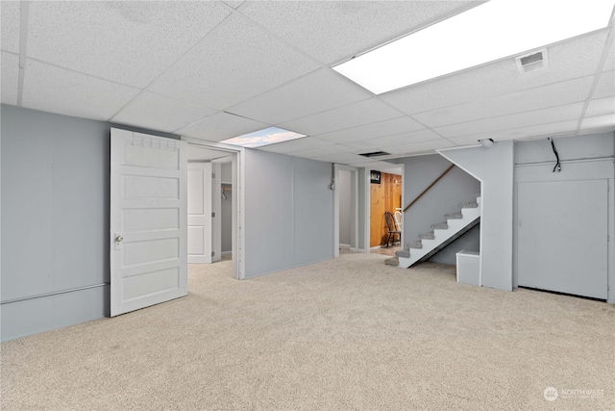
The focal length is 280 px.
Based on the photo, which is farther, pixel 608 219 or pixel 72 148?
pixel 608 219

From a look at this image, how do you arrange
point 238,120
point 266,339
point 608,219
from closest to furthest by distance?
point 266,339
point 238,120
point 608,219

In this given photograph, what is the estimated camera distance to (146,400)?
188 centimetres

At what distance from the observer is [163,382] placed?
2068 mm

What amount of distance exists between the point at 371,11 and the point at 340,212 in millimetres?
7613

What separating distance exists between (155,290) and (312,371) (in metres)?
2.45

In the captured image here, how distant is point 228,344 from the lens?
2621 mm

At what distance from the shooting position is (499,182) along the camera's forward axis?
4.43 m

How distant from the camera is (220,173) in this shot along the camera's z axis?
6676 millimetres

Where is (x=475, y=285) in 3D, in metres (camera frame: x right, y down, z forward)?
(2.71, 1.29, 4.57)

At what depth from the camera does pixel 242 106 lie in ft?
9.00

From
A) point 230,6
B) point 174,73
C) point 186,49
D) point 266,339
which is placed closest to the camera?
point 230,6

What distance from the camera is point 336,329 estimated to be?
292cm

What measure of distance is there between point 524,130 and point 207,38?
400 cm

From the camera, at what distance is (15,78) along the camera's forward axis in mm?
2109

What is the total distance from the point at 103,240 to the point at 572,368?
4.67 m

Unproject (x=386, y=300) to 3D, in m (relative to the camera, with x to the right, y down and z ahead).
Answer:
(1.07, 1.28, 3.81)

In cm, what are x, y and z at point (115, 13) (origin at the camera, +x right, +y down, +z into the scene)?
(-96, -96, 141)

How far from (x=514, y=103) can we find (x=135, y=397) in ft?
13.0

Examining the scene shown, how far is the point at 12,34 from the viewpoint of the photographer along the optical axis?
157 cm

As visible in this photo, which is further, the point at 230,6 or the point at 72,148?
the point at 72,148

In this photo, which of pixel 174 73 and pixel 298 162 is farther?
pixel 298 162

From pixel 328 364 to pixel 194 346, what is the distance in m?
1.22
